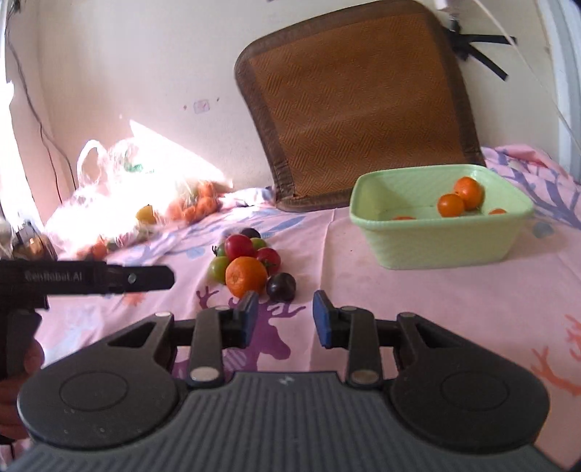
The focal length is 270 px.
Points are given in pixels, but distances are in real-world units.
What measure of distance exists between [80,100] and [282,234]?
681 mm

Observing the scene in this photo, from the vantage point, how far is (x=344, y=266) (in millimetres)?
251

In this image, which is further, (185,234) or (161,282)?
(185,234)

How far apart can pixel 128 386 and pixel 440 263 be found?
9.04 inches

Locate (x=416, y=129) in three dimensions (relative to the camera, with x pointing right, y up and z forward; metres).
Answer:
(0.221, 0.175, 0.394)

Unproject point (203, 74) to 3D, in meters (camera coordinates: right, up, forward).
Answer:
(-0.159, 0.311, 0.449)

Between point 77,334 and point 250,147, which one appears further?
point 250,147

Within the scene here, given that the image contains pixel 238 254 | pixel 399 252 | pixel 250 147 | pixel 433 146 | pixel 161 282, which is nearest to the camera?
pixel 161 282

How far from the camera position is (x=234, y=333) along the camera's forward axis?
0.090 meters

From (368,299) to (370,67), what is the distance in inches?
14.66

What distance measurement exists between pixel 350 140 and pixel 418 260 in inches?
11.51

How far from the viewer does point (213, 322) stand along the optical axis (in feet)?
0.274

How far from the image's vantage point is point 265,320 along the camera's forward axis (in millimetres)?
210

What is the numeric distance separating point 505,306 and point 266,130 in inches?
17.72

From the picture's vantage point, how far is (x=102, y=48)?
0.434 meters

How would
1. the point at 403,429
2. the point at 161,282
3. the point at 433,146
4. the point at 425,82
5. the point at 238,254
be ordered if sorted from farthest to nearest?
1. the point at 433,146
2. the point at 425,82
3. the point at 238,254
4. the point at 161,282
5. the point at 403,429

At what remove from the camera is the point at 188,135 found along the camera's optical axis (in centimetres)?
51.8

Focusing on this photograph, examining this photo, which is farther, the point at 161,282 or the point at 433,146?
the point at 433,146

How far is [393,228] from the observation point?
0.190 m

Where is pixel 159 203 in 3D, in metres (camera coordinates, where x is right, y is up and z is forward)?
(-0.262, 0.062, 0.520)

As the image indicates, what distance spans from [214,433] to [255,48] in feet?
1.683

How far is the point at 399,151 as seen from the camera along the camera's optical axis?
1.385ft

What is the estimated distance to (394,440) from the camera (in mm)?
36
